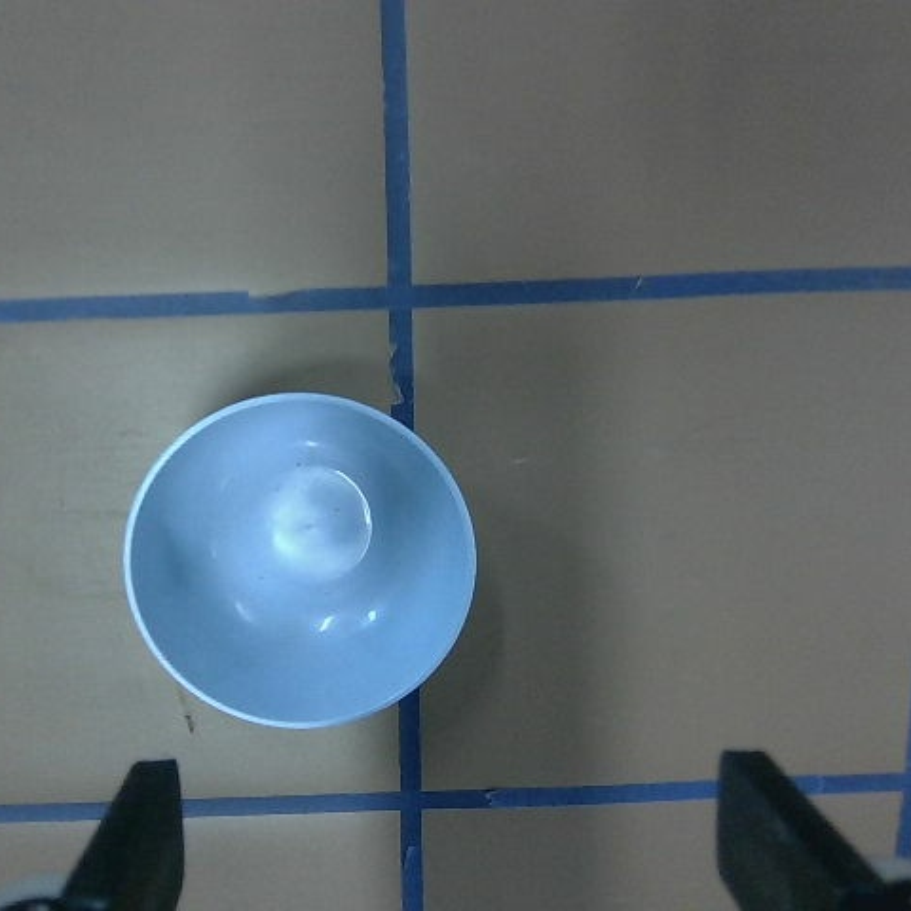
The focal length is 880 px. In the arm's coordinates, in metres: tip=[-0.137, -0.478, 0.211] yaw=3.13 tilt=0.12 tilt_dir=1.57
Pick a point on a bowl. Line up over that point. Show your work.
Bowl: at (300, 539)
Going straight down, the gripper lands at: (403, 481)
Gap right in the image ≈ -0.047 m
Gap up in the image ≈ -0.033 m
Image right, in the arm's axes = (cos(yaw), sin(yaw)) = (cos(3.13), sin(3.13)) = (-1.000, 0.012)
Image up, in the arm's axes = (-sin(yaw), cos(yaw)) = (-0.012, -1.000)
Move = gap right · image right + gap up · image up = -0.047 · (-1.000, 0.012) + (-0.033) · (-0.012, -1.000) = (0.047, 0.032) m
New position = tip + move = (-0.137, -0.478) + (0.047, 0.032) = (-0.090, -0.446) m
Length of the move = √(0.047² + 0.032²) = 0.057 m
Already lined up (within 0.02 m)? 0.057 ≥ 0.02, so no
